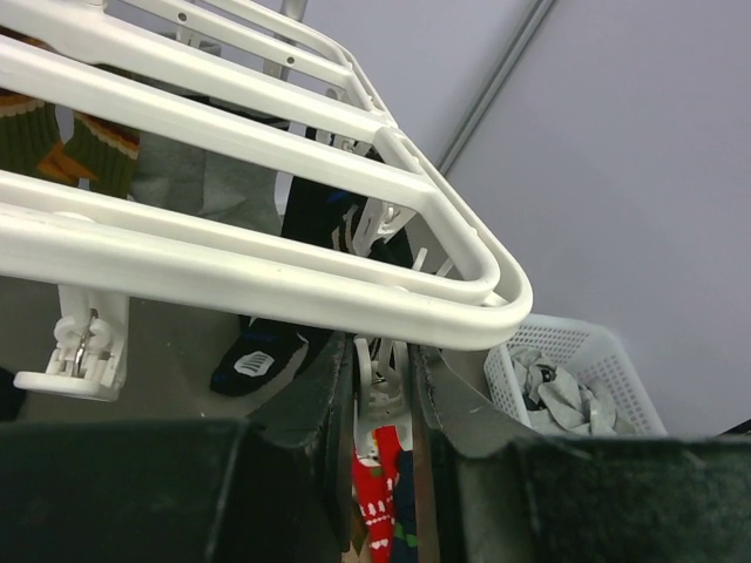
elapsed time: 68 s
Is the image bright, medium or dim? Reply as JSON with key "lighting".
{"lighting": "medium"}
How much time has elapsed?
68 seconds have elapsed.
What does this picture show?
A gripper reaches under a white hanging drying rack with socks clipped to it, with a white basket of cloth items nearby.
Distance, please: fingertips to the dangling white clip at (381,381). I need it in m.
About 0.013 metres from the dangling white clip at (381,381).
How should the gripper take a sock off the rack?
Open its clip, then lift gently
